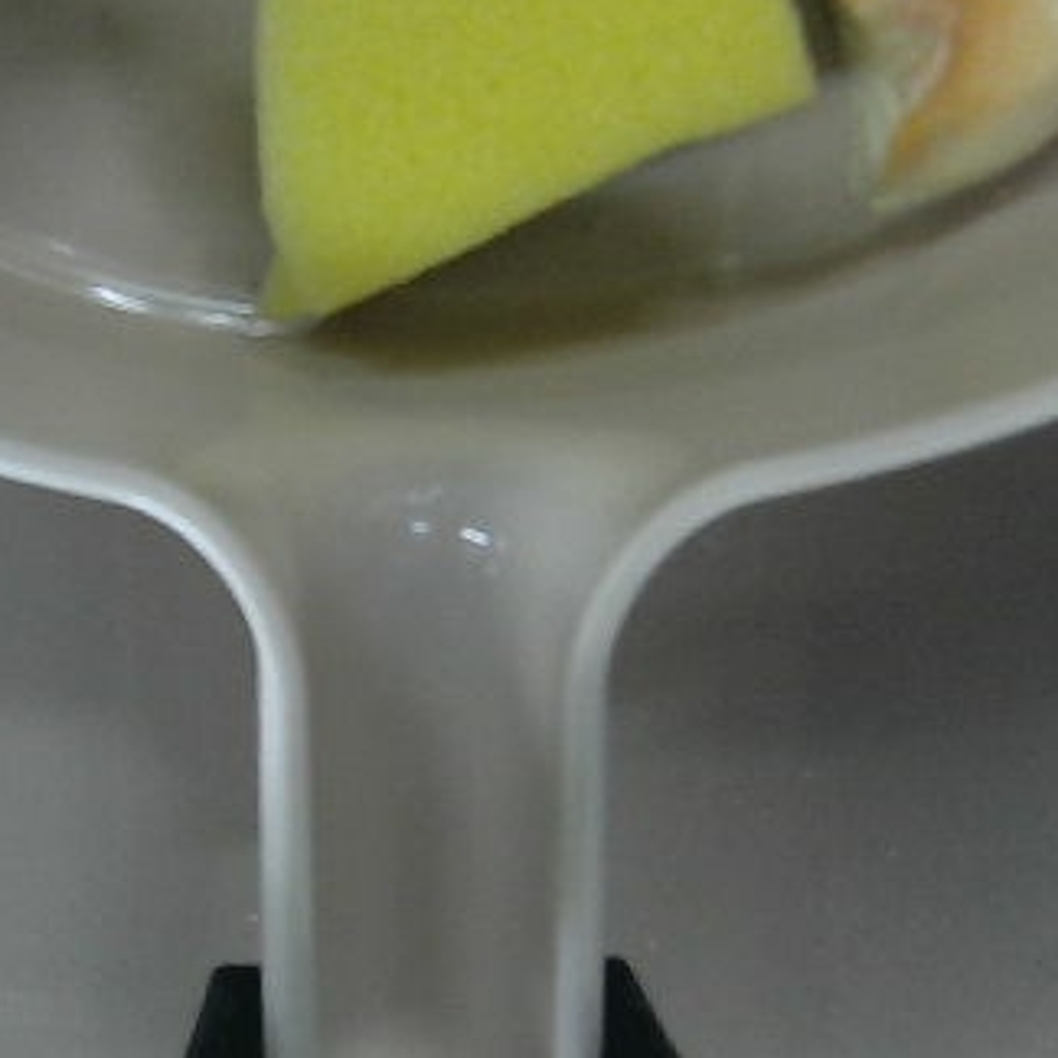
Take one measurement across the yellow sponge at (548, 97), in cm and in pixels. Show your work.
Real size ~ 5.7 cm
Edge pixels: (259, 103), (807, 93)
Size in the image = sqrt((807 - 259)**2 + (103 - 93)**2) = 548 px
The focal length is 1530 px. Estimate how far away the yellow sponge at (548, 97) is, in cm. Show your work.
Depth = focal length * real size / size in the image = 1530 * 5.7 / 548 = 15.9 cm
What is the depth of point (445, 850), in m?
0.148
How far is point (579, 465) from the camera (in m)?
0.143
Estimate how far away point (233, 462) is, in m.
0.147
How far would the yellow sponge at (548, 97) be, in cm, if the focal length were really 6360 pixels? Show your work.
Depth = focal length * real size / size in the image = 6360 * 5.7 / 548 = 66.2 cm
